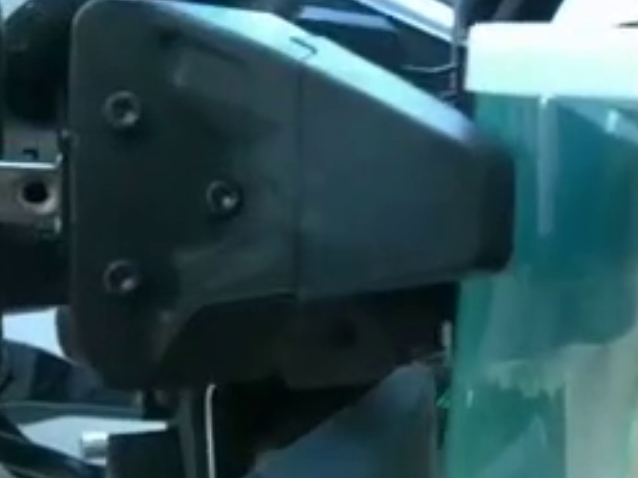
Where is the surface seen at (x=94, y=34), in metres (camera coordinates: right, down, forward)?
(-0.027, -0.026, 0.118)

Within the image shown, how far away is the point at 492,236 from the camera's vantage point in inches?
3.98

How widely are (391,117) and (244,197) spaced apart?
0.077 ft

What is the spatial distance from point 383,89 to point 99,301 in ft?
0.160

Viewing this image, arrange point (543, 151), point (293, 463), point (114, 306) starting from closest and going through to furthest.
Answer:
point (293, 463) < point (543, 151) < point (114, 306)

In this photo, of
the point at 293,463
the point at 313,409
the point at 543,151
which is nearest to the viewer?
the point at 293,463

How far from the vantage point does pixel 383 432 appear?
8.3 cm

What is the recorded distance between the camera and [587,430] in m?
0.111

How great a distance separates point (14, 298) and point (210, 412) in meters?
0.034

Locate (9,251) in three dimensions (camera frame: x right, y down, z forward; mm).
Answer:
(-42, 2, 132)

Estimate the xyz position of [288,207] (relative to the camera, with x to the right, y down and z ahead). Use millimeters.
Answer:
(-3, -4, 111)

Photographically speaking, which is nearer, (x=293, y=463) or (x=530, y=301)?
(x=293, y=463)

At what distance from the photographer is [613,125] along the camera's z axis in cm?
9.9

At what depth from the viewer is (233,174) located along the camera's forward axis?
0.114 m

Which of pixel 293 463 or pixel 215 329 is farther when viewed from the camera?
pixel 215 329

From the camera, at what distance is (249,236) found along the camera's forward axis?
0.114 m

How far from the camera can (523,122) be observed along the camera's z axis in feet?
0.335

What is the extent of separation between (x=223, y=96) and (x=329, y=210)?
2.0cm

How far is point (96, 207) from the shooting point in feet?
0.400

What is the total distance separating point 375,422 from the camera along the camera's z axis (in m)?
0.086

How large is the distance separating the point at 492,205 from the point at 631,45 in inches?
1.05
